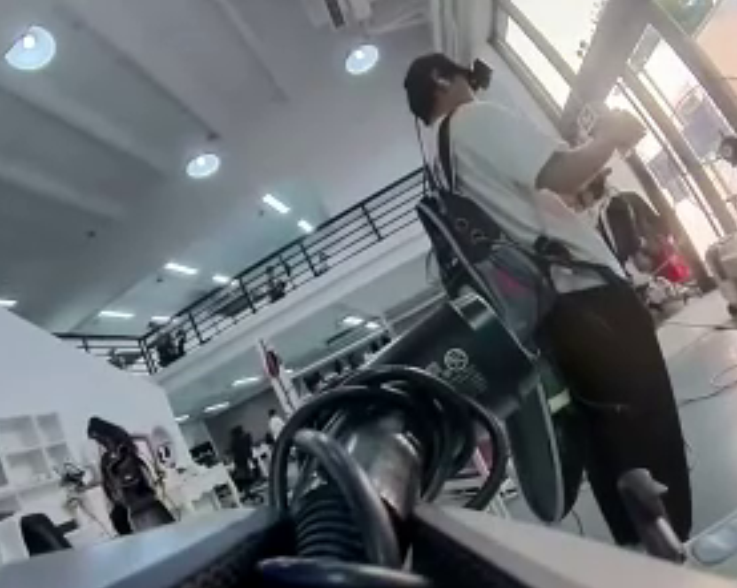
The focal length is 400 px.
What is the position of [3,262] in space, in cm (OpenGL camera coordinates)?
(-644.9, 62.8, -556.8)

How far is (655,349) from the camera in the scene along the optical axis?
0.807 meters

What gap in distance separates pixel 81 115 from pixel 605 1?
634.1 centimetres

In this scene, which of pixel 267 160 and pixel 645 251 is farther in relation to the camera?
pixel 267 160

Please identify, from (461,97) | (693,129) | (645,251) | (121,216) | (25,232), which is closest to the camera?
(461,97)

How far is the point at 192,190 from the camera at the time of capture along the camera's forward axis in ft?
22.393

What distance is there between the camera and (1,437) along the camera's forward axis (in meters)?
2.497

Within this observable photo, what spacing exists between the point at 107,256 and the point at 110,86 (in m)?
3.600

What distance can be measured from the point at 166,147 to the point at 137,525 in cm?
579.8

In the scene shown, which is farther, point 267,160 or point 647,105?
point 267,160

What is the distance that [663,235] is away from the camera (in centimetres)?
376.9

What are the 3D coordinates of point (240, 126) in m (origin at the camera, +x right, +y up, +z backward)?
(-2.135, 2.856, -6.326)

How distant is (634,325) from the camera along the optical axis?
81.9 cm

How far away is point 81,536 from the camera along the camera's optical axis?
8.788 ft

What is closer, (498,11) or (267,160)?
(498,11)

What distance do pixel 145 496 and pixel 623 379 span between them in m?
2.745

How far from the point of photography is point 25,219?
525.2 centimetres

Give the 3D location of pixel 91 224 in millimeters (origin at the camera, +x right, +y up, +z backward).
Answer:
(-4957, 1287, -6267)

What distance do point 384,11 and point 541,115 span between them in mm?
2665

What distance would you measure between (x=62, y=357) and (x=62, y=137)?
10.771ft

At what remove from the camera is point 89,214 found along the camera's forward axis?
6072 millimetres

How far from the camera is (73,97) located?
14.075 ft

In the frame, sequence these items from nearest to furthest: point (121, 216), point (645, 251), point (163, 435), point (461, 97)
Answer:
point (461, 97), point (645, 251), point (163, 435), point (121, 216)
